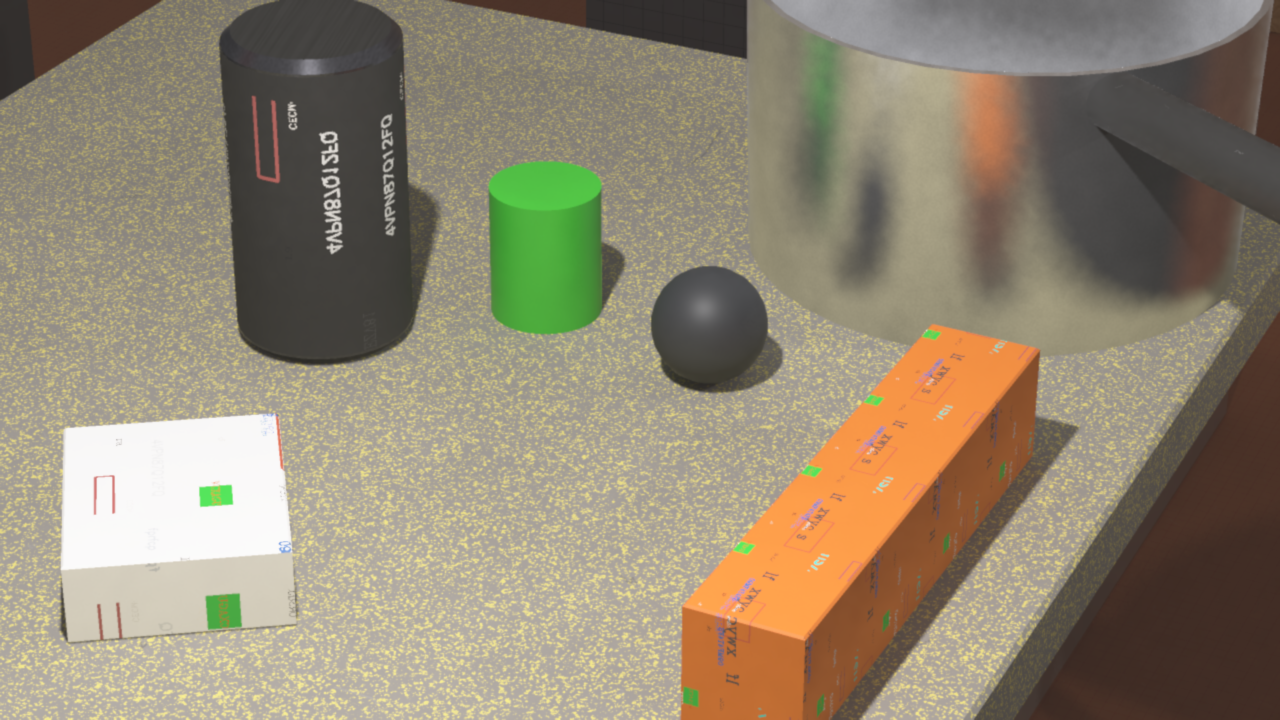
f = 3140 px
<question>Jaw opening for the ball? Answer in a sentence.</question>
<answer>To fit around the ball, the fingers should spread 42 millimeters.</answer>
<question>Planning a pinch grasp on the box at (175, 528): how wide is it? Answer in a sentence.</question>
<answer>The span of the box at (175, 528) from edge to edge is 72 millimeters.</answer>
